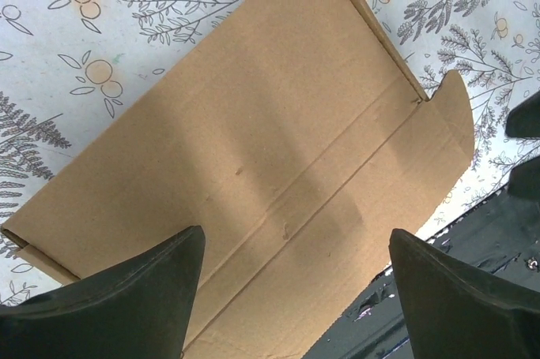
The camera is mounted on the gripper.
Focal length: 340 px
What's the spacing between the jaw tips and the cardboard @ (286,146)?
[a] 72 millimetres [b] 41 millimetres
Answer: b
